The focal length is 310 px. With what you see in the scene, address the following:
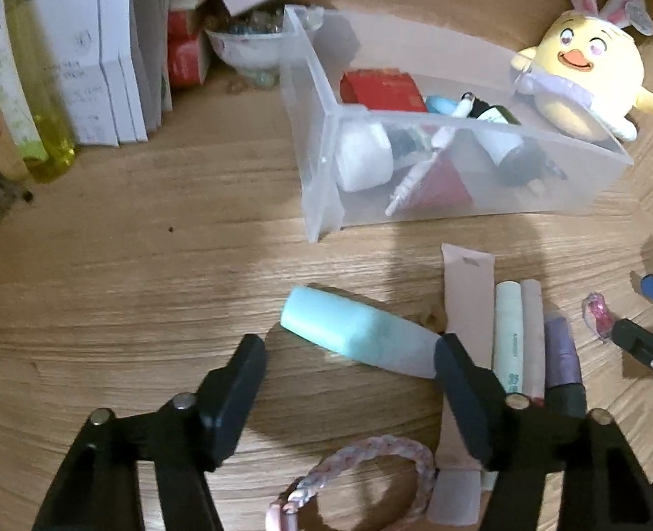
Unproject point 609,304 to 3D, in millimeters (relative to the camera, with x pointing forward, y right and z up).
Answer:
(161, 213, -32)

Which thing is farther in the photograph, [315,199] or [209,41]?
[209,41]

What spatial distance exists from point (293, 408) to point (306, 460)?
23 millimetres

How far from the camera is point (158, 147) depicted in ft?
0.617

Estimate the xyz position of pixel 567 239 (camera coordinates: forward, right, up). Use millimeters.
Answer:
(188, 186, 20)

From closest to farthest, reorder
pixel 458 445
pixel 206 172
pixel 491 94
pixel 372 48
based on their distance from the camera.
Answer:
pixel 458 445
pixel 206 172
pixel 372 48
pixel 491 94

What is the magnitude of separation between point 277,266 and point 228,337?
0.042 meters

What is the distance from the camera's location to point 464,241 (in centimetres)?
17.3

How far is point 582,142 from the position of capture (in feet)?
0.424

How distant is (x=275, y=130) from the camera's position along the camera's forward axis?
20.6 cm

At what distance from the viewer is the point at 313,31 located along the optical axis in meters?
0.188

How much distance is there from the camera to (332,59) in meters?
0.212

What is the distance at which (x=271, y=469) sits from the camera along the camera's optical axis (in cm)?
10.4

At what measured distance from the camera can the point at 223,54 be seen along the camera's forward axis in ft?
0.687

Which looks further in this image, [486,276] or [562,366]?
[486,276]

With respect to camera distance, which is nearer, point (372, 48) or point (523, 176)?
point (523, 176)

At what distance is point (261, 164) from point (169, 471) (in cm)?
17.3

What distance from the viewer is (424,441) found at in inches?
4.52

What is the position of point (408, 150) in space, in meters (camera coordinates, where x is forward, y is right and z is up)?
(0.117, 0.033, 0.047)

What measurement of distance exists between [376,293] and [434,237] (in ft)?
0.174

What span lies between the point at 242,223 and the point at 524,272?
6.74 inches

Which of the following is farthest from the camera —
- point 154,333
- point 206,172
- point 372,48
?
point 372,48

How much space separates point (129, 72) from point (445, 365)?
0.230 meters
